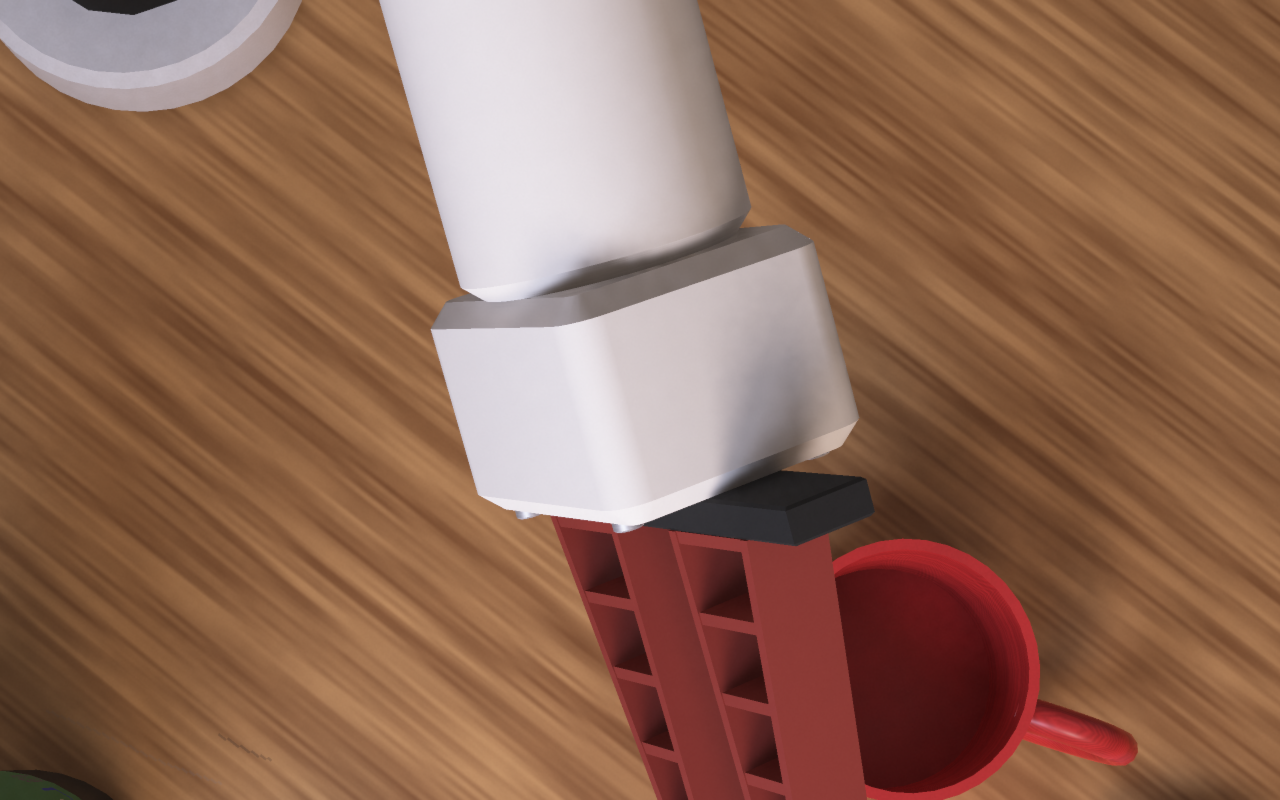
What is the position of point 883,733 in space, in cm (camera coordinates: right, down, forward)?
(7.5, 10.2, 74.8)

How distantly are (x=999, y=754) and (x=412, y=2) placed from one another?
37.1cm

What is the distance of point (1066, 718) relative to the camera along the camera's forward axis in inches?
26.88

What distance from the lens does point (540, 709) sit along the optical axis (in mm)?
753

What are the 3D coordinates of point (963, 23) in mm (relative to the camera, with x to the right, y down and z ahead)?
(104, -121, 784)

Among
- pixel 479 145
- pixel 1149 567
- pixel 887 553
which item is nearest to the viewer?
pixel 479 145

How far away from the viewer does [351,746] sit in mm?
751

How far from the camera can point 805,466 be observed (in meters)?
0.764

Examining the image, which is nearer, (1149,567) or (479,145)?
(479,145)

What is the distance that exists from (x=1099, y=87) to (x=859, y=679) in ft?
0.672

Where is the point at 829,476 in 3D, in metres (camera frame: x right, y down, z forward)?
(0.028, 0.011, 0.359)

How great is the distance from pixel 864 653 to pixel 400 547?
0.484ft

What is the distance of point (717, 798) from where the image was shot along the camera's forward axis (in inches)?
16.02

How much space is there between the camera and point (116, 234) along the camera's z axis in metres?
0.773

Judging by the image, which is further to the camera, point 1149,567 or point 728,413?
point 1149,567

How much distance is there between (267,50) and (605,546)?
0.396m

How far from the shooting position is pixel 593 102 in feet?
1.175

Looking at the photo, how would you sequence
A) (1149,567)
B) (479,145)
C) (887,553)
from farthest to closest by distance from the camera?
1. (1149,567)
2. (887,553)
3. (479,145)

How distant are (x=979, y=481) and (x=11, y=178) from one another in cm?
32.1

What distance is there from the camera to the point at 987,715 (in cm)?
74.0

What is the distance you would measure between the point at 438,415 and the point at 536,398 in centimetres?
40.0

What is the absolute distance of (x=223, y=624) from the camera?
756 mm
